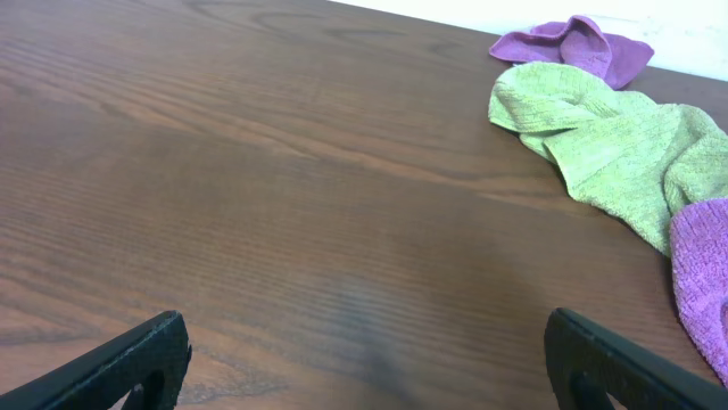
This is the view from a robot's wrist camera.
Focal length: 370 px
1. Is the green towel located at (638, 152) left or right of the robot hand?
Pretty sure it's right.
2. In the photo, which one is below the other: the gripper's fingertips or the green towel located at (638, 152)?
In the photo, the gripper's fingertips are below the green towel located at (638, 152).
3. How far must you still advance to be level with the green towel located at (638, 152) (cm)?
It's 23.5 cm.
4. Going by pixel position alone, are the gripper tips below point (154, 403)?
No.
